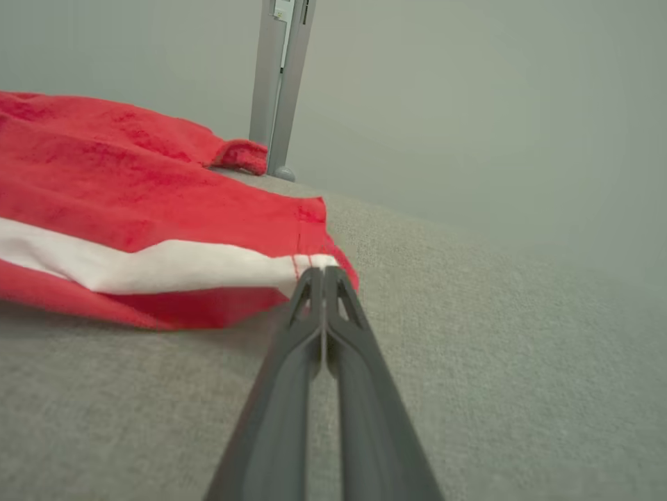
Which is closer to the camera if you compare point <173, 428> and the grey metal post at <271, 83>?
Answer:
point <173, 428>
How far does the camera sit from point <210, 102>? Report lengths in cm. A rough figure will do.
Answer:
56
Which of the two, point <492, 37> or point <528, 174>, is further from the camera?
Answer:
point <528, 174>
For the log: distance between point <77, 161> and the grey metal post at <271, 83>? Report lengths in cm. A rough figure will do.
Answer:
41
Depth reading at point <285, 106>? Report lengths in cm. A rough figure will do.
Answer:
57
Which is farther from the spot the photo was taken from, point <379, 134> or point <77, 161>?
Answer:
point <379, 134>
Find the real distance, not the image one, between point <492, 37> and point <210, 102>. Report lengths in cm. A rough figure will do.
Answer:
44
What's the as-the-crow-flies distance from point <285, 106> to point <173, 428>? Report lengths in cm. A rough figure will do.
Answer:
55
